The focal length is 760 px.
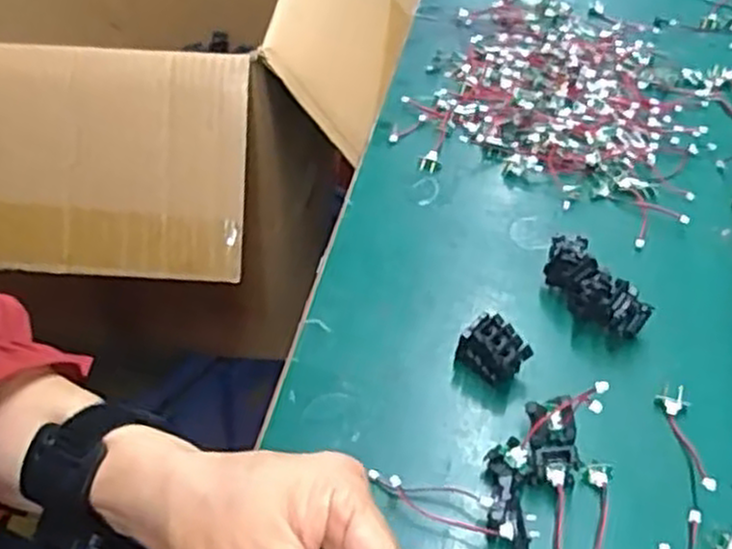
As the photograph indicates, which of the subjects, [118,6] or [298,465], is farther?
[118,6]

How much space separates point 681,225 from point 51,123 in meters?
0.459

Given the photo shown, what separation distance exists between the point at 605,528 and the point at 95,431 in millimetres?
225

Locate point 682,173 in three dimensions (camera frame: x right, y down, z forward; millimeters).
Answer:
(206, -66, 489)

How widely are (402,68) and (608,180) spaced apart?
0.188 m

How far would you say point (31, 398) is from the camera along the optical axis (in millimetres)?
336

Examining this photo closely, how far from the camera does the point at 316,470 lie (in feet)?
0.937

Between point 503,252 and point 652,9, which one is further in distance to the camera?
point 652,9

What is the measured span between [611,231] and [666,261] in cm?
3.7

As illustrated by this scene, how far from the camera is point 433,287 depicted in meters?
0.431

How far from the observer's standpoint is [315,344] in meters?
0.408

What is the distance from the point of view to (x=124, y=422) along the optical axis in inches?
12.95

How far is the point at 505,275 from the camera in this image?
0.439m

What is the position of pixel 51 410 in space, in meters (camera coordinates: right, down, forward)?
(-0.136, 0.058, 0.332)

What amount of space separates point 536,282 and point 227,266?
0.256 m

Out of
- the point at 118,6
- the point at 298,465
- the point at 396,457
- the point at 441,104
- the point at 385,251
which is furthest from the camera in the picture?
the point at 118,6

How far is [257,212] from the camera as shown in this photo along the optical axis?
676 mm

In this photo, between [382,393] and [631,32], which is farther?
[631,32]

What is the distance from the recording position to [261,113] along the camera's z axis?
0.608 meters

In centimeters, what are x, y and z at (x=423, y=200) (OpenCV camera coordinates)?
(3.7, -4.7, 48.1)

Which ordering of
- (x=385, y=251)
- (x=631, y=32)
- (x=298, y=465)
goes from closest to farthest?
(x=298, y=465) < (x=385, y=251) < (x=631, y=32)

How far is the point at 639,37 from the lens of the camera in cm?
60.0

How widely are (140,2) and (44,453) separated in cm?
90.7
